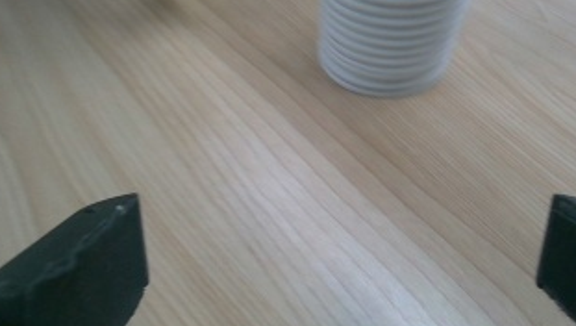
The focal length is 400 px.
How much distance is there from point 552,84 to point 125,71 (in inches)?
9.32

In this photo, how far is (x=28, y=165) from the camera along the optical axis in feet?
0.654

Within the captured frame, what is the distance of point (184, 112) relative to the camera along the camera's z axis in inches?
8.46

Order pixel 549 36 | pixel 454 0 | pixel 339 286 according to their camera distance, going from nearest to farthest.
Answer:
pixel 339 286, pixel 454 0, pixel 549 36

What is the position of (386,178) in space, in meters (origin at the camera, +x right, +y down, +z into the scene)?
(0.045, 0.007, 0.181)

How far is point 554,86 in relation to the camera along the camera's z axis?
8.27 inches

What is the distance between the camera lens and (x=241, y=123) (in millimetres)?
208

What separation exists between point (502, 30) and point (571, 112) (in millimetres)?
69

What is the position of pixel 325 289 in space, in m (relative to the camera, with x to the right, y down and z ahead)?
(0.014, 0.049, 0.153)

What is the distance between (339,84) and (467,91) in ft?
0.222

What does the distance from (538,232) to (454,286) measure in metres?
0.045

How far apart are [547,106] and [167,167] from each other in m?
0.193

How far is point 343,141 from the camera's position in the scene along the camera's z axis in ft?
0.644

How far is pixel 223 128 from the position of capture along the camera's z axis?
206 mm

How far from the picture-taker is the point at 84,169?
0.196 meters

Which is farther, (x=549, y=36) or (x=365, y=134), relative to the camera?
(x=549, y=36)

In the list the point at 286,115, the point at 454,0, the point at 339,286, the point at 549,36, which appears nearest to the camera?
the point at 339,286

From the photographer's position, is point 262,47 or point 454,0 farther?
point 262,47

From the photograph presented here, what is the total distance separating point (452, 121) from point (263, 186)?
10.0 cm

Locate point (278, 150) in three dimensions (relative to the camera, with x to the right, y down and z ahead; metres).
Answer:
(-0.004, -0.006, 0.195)

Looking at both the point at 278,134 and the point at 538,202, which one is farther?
the point at 278,134

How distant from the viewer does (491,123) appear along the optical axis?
19.7 cm

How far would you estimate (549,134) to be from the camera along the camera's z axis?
0.625 ft
